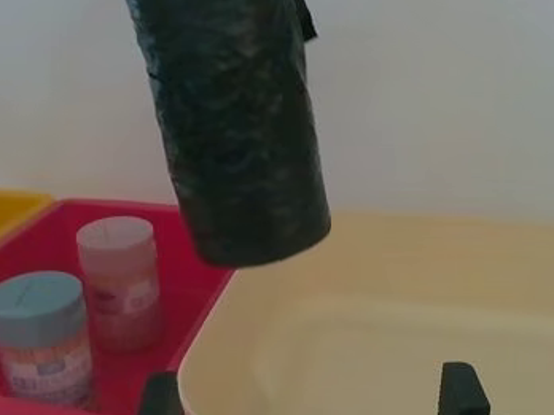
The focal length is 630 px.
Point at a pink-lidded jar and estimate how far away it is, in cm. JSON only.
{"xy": [115, 245], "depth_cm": 38.7}
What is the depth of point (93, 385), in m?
0.356
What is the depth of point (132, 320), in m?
0.407
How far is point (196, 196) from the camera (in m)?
0.211
